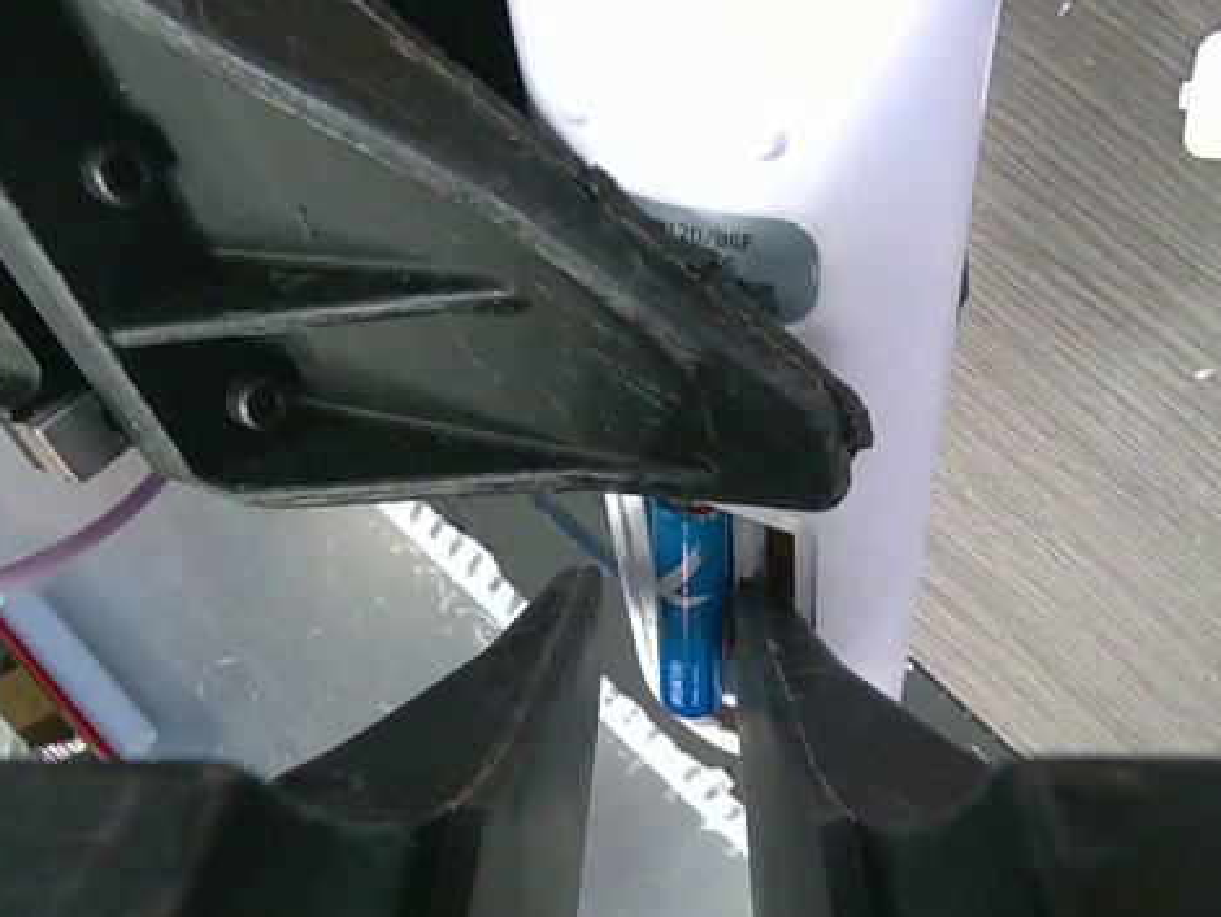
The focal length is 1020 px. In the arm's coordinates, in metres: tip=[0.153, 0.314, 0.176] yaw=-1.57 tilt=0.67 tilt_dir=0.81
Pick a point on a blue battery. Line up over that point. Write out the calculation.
Blue battery: pixel (689, 536)
Where the gripper would land: (665, 594)
Gap right in the picture ≈ 0.011 m
Gap up in the picture ≈ 0.018 m
Picture right, in the arm's axes = (cos(yaw), sin(yaw)) = (cos(-1.57), sin(-1.57)) = (0.001, -1.000)
Picture up, in the arm's axes = (-sin(yaw), cos(yaw)) = (1.000, 0.001)
Move = gap right × picture right + gap up × picture up = 0.011 × (0.001, -1.000) + 0.018 × (1.000, 0.001) = (0.018, -0.011) m
Target = tip + move = (0.153, 0.314) + (0.018, -0.011) = (0.171, 0.303) m
Distance to move = √(0.018² + (-0.011)²) = 0.021 m
Lined up before moving (within 0.02 m)? 0.021 ≥ 0.02, so no
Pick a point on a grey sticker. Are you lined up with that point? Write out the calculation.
Grey sticker: pixel (770, 253)
Where the gripper would land: (665, 594)
Gap right in the picture ≈ 0.028 m
Gap up in the picture ≈ 0.059 m
Picture right, in the arm's axes = (cos(yaw), sin(yaw)) = (cos(-1.57), sin(-1.57)) = (0.001, -1.000)
Picture up, in the arm's axes = (-sin(yaw), cos(yaw)) = (1.000, 0.001)
Move = gap right × picture right + gap up × picture up = 0.028 × (0.001, -1.000) + 0.059 × (1.000, 0.001) = (0.059, -0.028) m
Target = tip + move = (0.153, 0.314) + (0.059, -0.028) = (0.212, 0.286) m
Distance to move = √(0.059² + (-0.028)²) = 0.065 m
Lined up (within 0.02 m)? 0.065 ≥ 0.02, so no
